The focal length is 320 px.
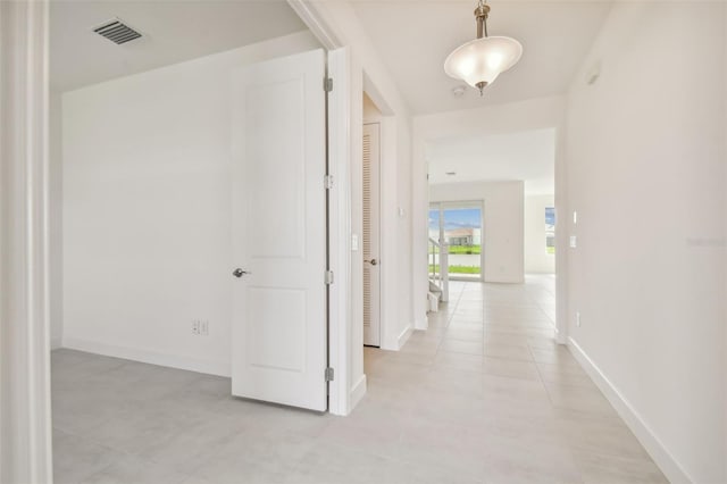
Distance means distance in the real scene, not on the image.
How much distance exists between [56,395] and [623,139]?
4184 millimetres

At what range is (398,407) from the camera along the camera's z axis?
82.9 inches

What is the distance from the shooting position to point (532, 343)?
3414mm

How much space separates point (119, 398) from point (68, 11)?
2.69m

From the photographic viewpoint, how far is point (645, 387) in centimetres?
172

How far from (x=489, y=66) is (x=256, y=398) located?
2498 millimetres

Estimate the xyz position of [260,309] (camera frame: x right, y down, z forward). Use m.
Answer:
(-0.68, 0.44, 2.11)

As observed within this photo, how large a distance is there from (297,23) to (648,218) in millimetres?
2559

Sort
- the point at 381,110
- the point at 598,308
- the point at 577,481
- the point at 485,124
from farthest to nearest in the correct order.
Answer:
the point at 485,124
the point at 381,110
the point at 598,308
the point at 577,481

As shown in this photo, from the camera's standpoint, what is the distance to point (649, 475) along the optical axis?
1.49 m

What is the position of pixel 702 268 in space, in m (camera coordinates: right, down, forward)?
(1.36, 0.11, 1.29)

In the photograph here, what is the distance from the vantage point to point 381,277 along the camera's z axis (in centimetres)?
327

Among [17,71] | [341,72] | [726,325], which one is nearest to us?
[17,71]

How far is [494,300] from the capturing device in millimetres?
5941

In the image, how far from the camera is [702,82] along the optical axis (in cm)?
129

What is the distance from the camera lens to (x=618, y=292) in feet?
6.82

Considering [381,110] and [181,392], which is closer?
[181,392]

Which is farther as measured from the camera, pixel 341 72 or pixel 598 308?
pixel 598 308

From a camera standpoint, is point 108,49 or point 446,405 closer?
point 446,405

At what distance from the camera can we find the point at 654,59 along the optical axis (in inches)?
64.8

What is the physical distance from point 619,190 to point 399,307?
2.12 m

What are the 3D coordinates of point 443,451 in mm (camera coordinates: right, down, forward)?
(414, 1084, 1662)

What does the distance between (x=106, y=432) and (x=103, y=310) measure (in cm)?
172
